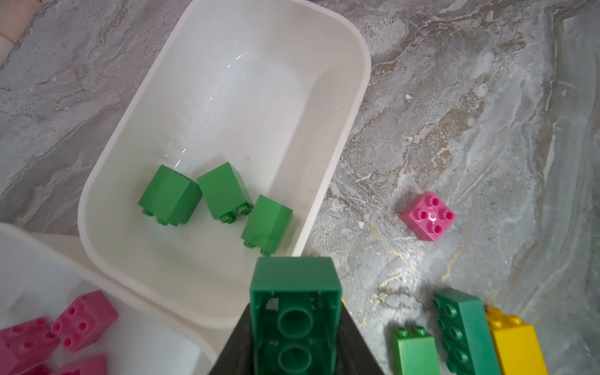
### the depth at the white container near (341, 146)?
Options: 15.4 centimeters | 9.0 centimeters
15.4 centimeters

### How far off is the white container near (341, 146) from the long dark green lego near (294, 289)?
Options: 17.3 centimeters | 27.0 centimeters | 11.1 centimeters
11.1 centimeters

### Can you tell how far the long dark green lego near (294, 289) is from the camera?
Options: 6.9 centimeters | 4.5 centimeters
6.9 centimeters

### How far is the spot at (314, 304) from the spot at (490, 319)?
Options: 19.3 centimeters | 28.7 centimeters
19.3 centimeters

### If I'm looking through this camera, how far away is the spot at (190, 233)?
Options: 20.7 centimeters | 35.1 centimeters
20.7 centimeters

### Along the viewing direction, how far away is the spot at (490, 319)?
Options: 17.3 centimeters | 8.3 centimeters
17.3 centimeters

